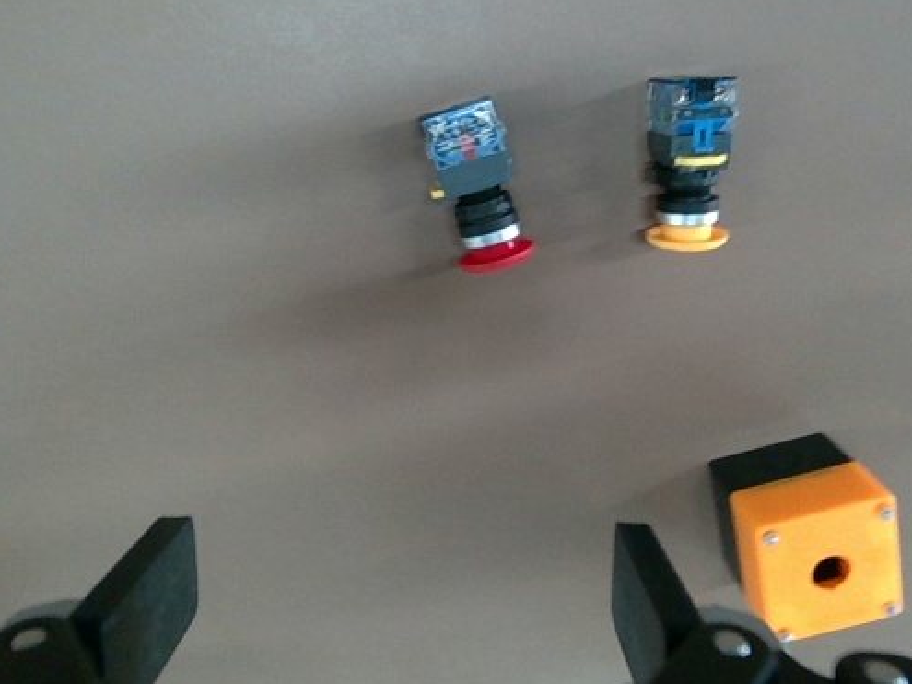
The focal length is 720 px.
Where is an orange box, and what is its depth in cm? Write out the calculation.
Pixel: (813, 544)
Endpoints: (793, 439), (831, 632)
Apparent span = √((831 − 793)² + (632 − 439)²) = 197 px
Real span ≈ 10.2 cm
Distance from the camera = focal length × real span ÷ apparent span = 720 × 10.2 ÷ 197 = 37.3 cm
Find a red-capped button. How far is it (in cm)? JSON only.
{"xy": [481, 196], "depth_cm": 33.6}
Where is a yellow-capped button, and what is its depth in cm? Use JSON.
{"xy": [689, 163], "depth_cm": 32.4}
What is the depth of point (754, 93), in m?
0.348
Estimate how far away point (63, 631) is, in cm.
11.0
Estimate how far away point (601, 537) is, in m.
0.428
